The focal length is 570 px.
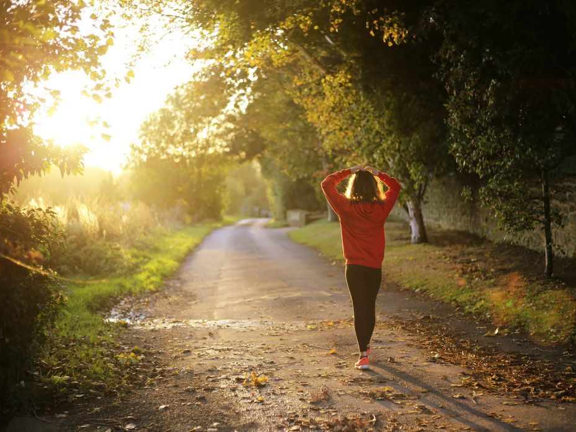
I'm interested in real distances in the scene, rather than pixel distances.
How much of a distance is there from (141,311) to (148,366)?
168 inches

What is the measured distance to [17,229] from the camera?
17.5ft

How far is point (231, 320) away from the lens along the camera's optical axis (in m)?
9.98

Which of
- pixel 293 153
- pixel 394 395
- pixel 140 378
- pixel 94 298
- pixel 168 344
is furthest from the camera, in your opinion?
pixel 293 153

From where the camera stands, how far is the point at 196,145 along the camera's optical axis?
46.8m

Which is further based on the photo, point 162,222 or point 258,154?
point 258,154

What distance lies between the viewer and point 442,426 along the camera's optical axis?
4.78 m

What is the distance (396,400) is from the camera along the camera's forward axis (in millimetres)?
5438

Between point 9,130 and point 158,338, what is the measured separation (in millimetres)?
4321

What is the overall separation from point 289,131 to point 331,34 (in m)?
12.1

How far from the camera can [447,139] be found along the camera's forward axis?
13.2 metres

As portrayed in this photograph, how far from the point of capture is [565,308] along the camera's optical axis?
8.62 meters

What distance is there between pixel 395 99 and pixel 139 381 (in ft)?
37.7

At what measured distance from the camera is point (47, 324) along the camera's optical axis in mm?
5704

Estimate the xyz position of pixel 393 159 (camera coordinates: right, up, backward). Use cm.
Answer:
(327, 175, -1774)

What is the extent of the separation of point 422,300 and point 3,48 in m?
8.81

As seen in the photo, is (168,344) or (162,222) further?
(162,222)

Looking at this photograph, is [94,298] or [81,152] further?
[94,298]

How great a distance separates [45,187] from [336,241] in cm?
1168

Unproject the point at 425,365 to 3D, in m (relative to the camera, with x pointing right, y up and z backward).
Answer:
(1.60, -1.75, -6.67)

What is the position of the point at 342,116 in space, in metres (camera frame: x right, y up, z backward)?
(1.72, 3.13, -18.10)

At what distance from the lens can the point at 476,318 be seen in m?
9.49

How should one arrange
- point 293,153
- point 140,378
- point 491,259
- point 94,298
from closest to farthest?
point 140,378 < point 94,298 < point 491,259 < point 293,153
